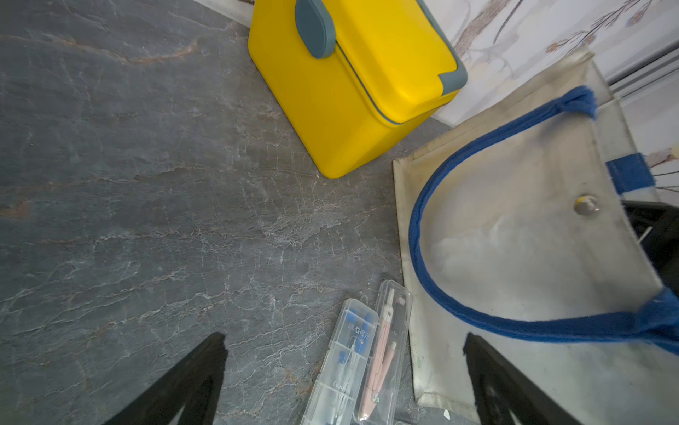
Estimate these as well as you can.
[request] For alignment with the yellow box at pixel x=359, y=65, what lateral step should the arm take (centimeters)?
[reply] Right by 1.2 centimeters
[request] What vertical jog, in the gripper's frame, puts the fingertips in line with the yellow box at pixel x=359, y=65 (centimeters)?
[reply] Up by 9.9 centimeters
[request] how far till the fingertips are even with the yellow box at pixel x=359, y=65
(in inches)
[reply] 6.5 inches
